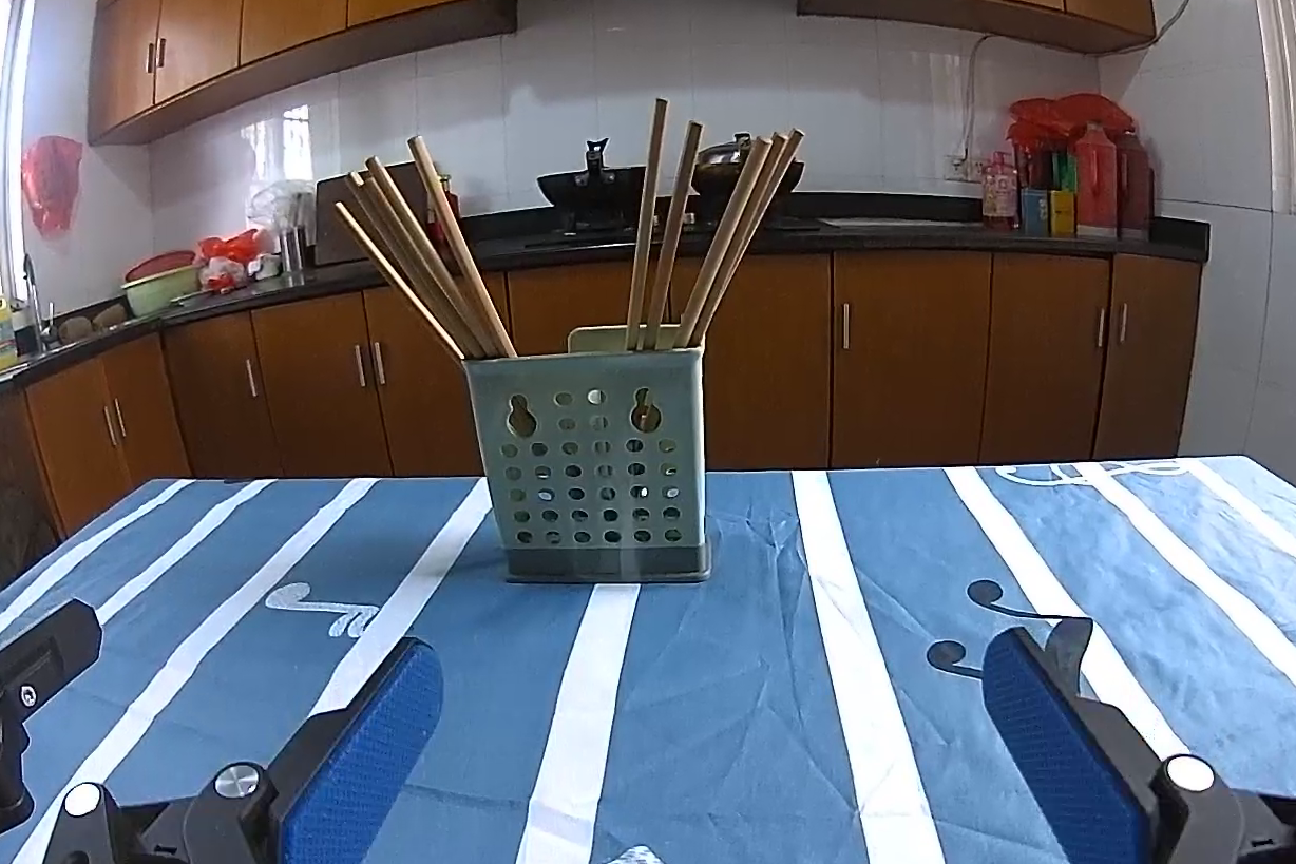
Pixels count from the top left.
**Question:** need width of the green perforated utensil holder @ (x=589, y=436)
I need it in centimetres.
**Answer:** Around 12.9 centimetres.

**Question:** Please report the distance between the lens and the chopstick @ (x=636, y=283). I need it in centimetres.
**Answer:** Around 31.6 centimetres.

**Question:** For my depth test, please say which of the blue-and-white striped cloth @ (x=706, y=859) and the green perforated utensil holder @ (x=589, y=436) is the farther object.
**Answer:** The green perforated utensil holder.

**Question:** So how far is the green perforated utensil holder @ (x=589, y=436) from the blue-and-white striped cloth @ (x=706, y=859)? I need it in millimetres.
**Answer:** Around 228 millimetres.

